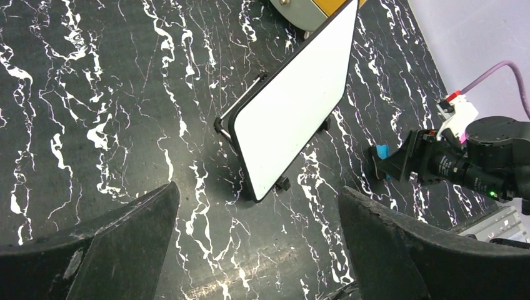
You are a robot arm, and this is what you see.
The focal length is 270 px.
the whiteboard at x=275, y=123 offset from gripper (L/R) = 2.1 cm to the right.
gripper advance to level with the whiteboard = 17.7 cm.
